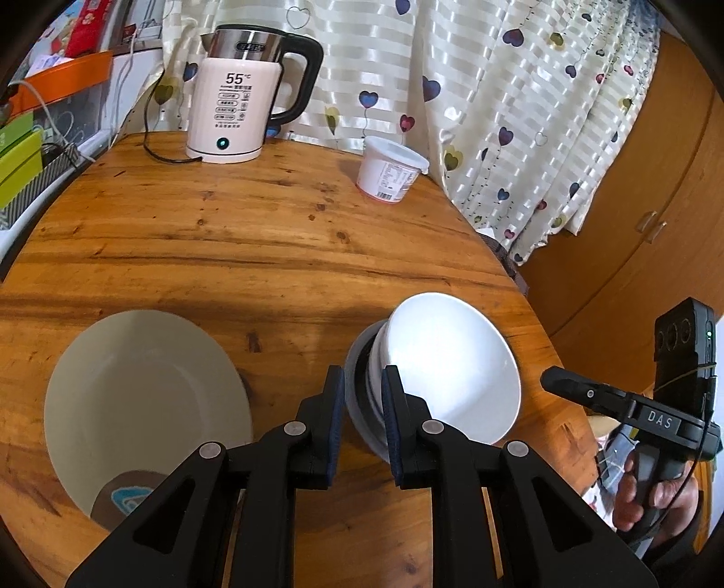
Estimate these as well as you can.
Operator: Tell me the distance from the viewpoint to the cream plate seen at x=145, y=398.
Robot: 12.8 cm
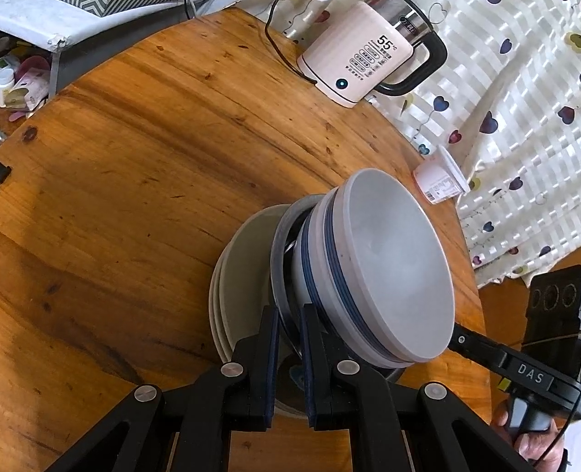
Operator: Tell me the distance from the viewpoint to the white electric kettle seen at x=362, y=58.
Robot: 38.8 cm
